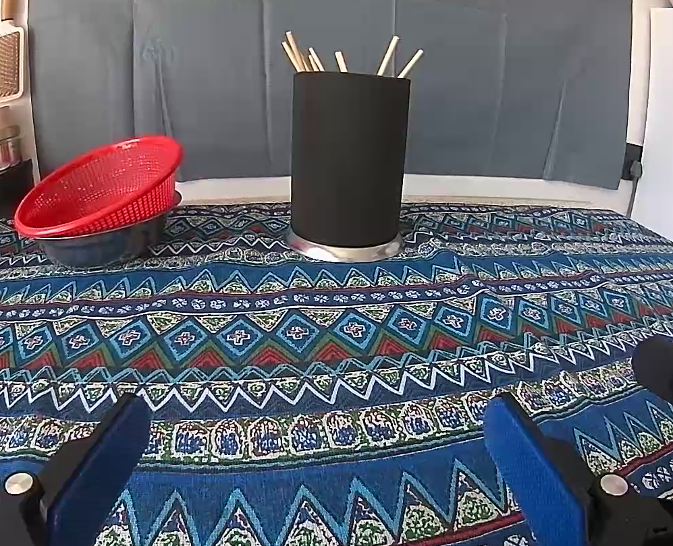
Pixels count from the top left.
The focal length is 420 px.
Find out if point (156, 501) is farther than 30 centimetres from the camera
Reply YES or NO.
NO.
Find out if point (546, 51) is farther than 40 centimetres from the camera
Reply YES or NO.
YES.
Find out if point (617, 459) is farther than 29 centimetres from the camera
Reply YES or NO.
NO.
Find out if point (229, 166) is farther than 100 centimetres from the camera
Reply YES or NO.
NO.
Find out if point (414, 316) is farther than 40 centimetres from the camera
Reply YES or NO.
NO.
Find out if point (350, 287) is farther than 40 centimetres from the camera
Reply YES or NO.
NO.
